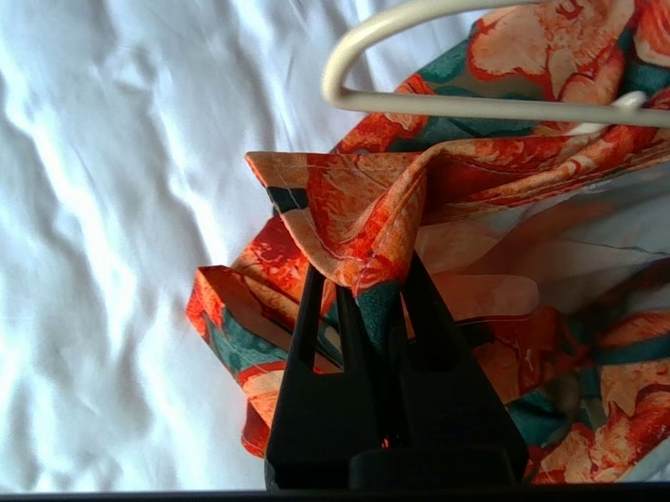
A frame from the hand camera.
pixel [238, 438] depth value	26.7 centimeters
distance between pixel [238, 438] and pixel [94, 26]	24.4 centimeters
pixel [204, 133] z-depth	25.0 centimeters
